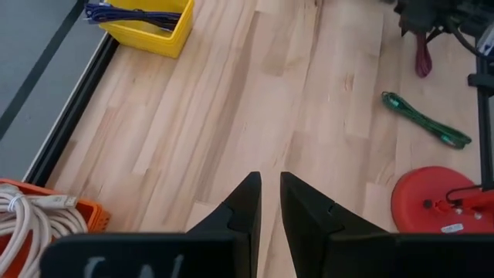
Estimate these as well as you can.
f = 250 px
> Looking at the gripper, is the yellow bin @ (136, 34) off to its left or its right?
Left.
> Looking at the gripper, is the orange basket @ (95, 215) off to its left or its right?
Left.
> What up/down adjustment of the end effector, in its own frame, centers it on the yellow bin, in m?
Up 0.084 meters.
> How much reach is still needed along the approach axis to get level with the yellow bin, in m?
0.384 meters.
> Vertical offset of the orange basket w.r.t. gripper axis, gripper frame. Report lengths in m.
Down 0.154 meters.
